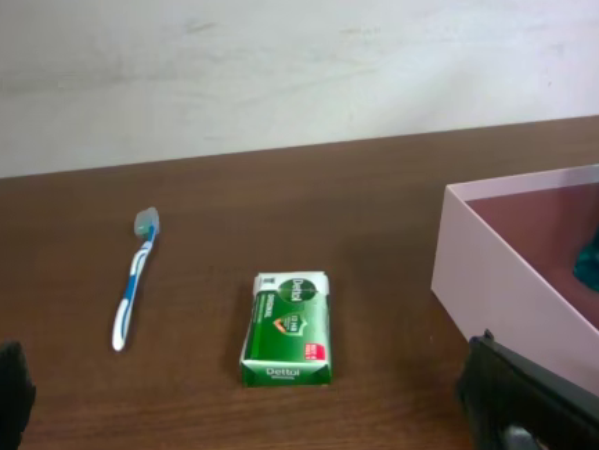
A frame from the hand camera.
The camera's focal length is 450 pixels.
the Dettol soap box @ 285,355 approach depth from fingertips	14 cm
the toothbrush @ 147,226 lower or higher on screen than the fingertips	Higher
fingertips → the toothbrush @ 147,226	38 cm
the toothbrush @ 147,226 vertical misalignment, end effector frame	Down: 15 cm
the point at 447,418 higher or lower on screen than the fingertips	Lower
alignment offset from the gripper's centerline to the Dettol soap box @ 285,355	Right: 2 cm; down: 13 cm
